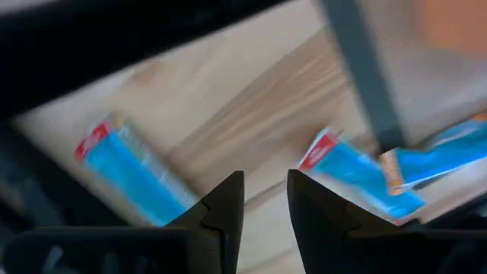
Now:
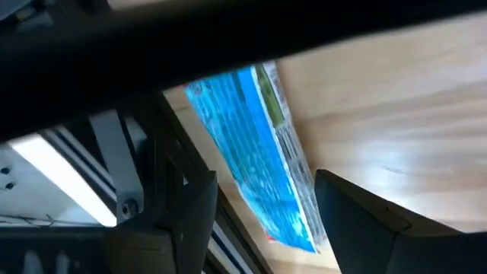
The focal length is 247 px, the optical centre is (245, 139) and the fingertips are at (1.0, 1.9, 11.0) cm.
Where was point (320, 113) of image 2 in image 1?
[169, 146]
